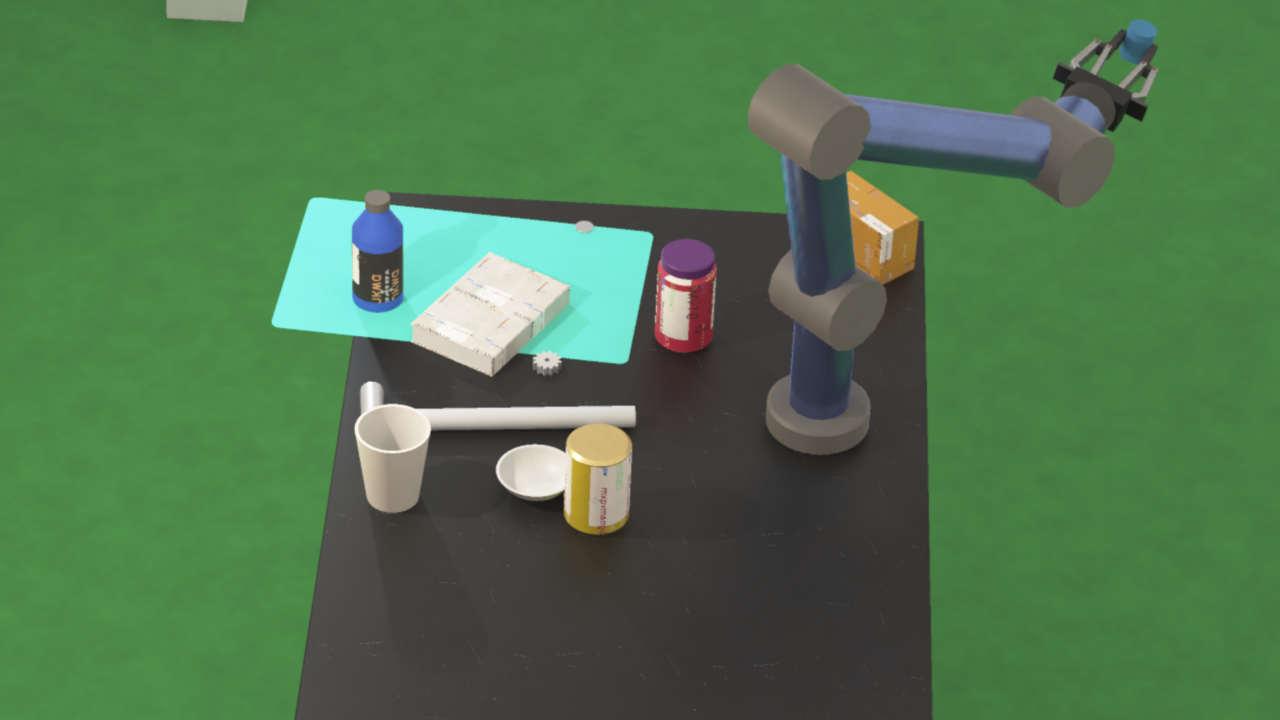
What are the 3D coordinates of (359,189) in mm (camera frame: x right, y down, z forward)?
(-436, -265, 6513)

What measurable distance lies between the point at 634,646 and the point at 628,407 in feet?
1.257

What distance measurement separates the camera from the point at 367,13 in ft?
22.602

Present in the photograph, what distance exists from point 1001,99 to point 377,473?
2279 mm

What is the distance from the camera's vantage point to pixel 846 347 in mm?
4796

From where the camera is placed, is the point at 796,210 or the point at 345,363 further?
the point at 345,363

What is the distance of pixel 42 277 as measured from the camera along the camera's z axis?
248.52 inches

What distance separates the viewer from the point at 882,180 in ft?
21.591

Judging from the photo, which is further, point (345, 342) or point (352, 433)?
point (345, 342)

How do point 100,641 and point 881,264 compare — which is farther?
point 100,641

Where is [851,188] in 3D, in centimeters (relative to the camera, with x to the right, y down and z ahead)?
(26.1, -21.1, 515.7)

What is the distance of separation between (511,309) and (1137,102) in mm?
787

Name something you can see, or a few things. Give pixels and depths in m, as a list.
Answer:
- bottle (377,256): 5.006 m
- bowl (533,472): 4.835 m

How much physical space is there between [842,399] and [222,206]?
1.842 meters

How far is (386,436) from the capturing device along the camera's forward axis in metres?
4.788

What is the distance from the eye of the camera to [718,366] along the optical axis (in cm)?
500.5

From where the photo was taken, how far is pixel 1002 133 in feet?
15.432

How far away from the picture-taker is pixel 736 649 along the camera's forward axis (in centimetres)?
462.0
